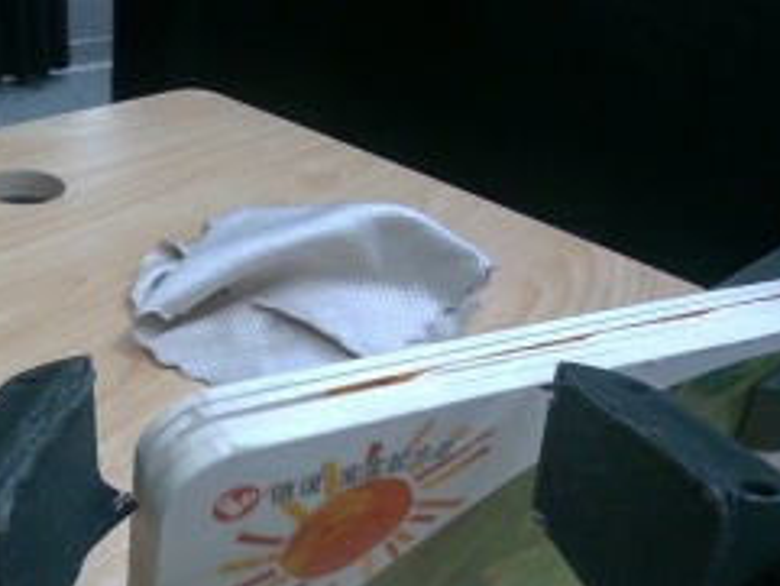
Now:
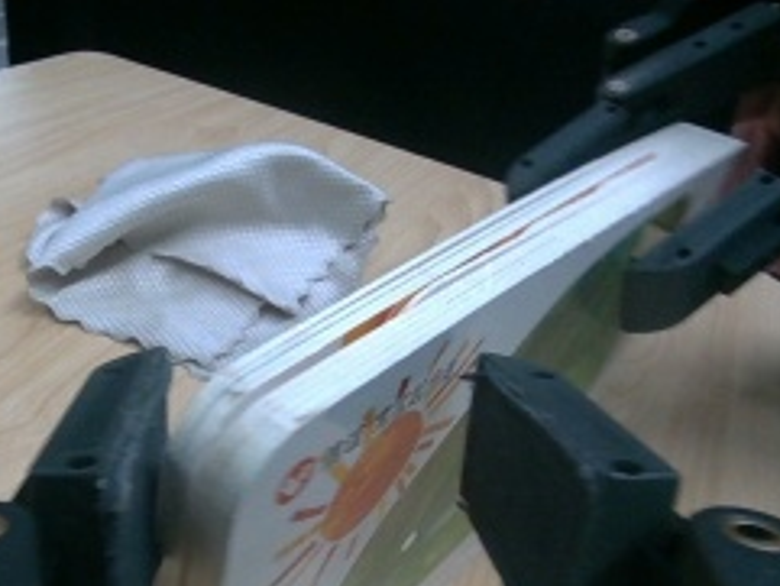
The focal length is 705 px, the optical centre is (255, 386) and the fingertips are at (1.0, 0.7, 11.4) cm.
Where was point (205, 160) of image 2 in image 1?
[313, 215]
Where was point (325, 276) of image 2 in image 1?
[423, 339]
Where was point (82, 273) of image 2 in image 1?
[184, 318]
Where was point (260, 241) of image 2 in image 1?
[360, 298]
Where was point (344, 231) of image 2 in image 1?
[446, 294]
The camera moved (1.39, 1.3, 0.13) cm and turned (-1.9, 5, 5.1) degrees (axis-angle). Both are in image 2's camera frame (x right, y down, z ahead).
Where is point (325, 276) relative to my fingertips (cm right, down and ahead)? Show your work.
In image 1: (423, 339)
Lens distortion: small
Corrected for the turn = (423, 339) rotated by (1.9, -5, -5.1) degrees = (354, 305)
Shift in x = 354 - 325 = 29 px
Pixels from centre = 354 - 255 = 99 px
Depth = (focal length * move right - pixels from centre * move ahead) / shift = (705 * 1.39 - 99 * 0.13) / 29 = (979.95 - 12.87) / 29 = 967.08 / 29 = 33.3 cm
Right of the camera = (x - centre x) * depth / focal length = (325 - 255) * 33.3 / 705 = 3.3 cm
Down from the camera = (y - centre y) * depth / focal length = (276 - 386) * 33.3 / 705 = -5.2 cm
Offset = (right, down, depth) - fingertips = (3.3, -5.2, 33.3) - (1.0, 0.7, 11.4) = (2.3, -5.9, 21.9) cm
Between the fingers? no
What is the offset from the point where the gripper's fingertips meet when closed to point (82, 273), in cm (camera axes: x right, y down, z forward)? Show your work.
In image 1: (184, 318)
Lens distortion: small
Corrected for the turn = (184, 318) rotated by (1.9, -5, -5.1) degrees = (114, 303)
Shift in x = 114 - 82 = 32 px
Pixels from centre = 114 - 255 = -141 px
Depth = (focal length * move right - pixels from centre * move ahead) / shift = (705 * 1.39 - (-141) * 0.13) / 32 = (979.95 - (-18.33)) / 32 = 998.28 / 32 = 31.2 cm
Right of the camera = (x - centre x) * depth / focal length = (82 - 255) * 31.2 / 705 = -7.7 cm
Down from the camera = (y - centre y) * depth / focal length = (273 - 386) * 31.2 / 705 = -5.0 cm
Offset = (right, down, depth) - fingertips = (-7.7, -5.0, 31.2) - (1.0, 0.7, 11.4) = (-8.7, -5.7, 19.8) cm
Between the fingers? no
